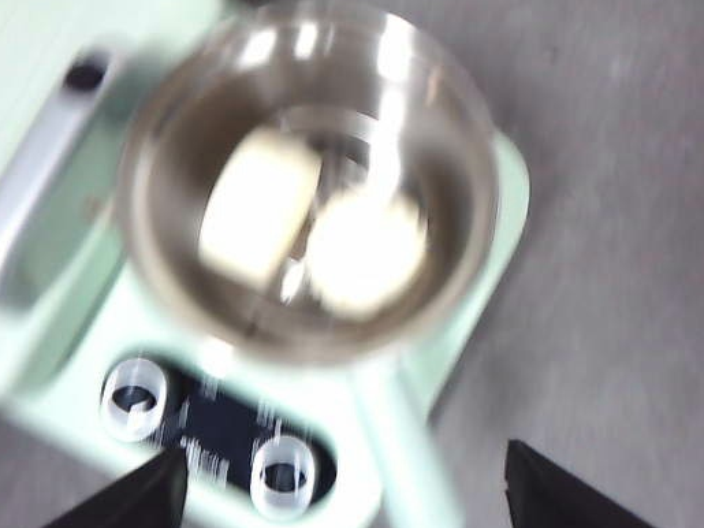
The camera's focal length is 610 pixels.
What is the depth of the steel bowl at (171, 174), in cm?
23.8
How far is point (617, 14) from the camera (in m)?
0.387
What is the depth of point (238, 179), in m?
0.255
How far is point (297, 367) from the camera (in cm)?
24.1
